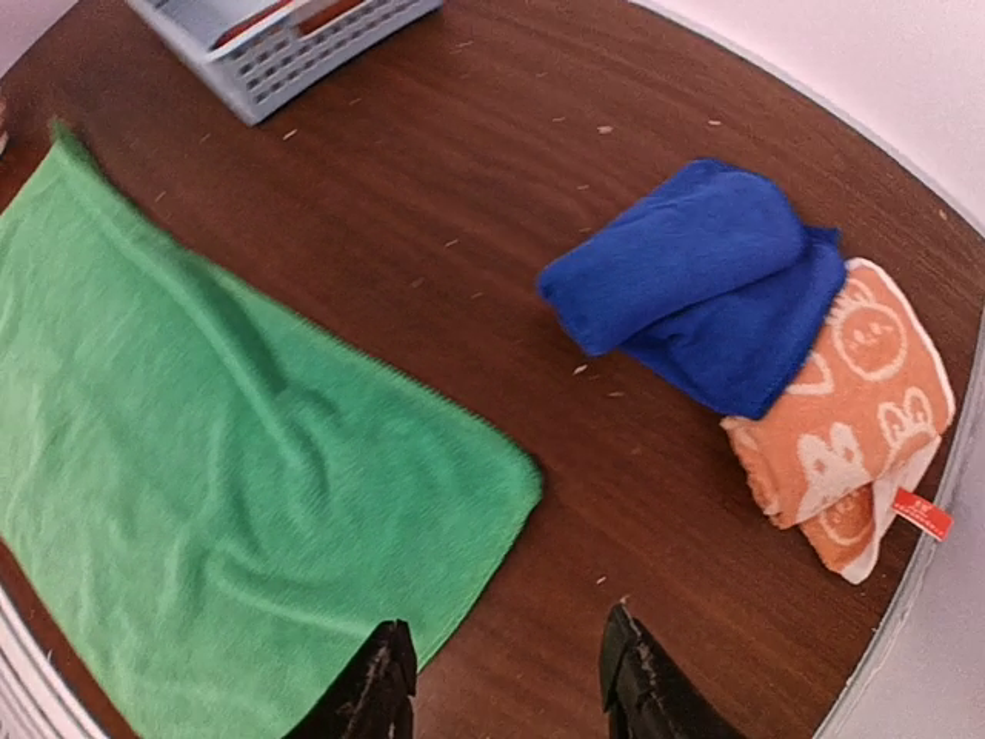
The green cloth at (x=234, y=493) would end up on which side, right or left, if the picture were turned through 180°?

Right.

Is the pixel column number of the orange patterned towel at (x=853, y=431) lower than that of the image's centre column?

No.

